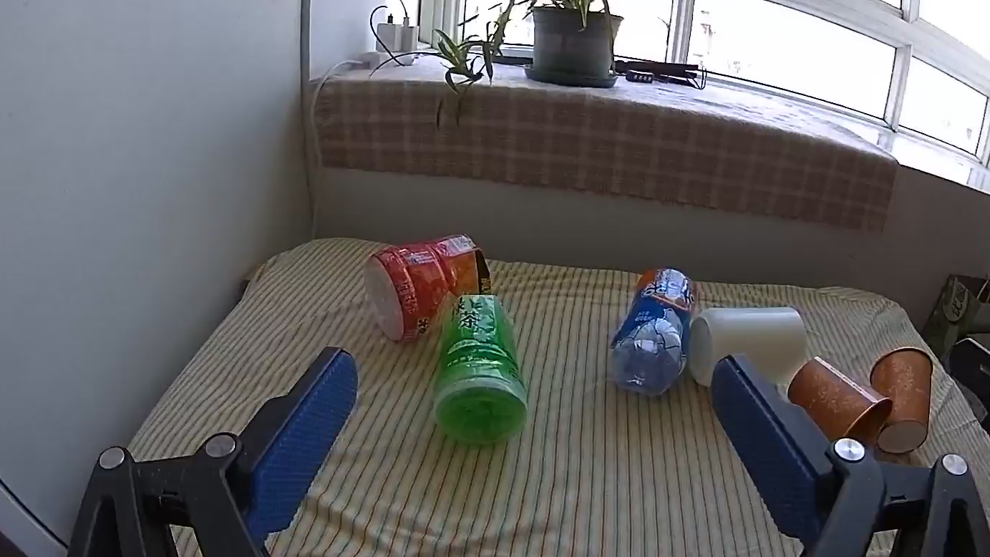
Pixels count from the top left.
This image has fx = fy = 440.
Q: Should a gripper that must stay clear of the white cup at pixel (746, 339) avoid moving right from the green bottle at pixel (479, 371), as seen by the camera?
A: yes
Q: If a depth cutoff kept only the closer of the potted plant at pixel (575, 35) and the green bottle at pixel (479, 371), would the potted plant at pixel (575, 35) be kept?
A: no
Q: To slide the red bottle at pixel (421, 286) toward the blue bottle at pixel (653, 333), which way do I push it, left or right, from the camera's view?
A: right
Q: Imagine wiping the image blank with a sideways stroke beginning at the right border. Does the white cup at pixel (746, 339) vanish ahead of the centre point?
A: yes
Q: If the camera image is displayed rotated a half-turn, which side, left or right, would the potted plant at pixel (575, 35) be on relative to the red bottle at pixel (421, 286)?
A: left
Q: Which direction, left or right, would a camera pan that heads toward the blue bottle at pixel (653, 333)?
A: right
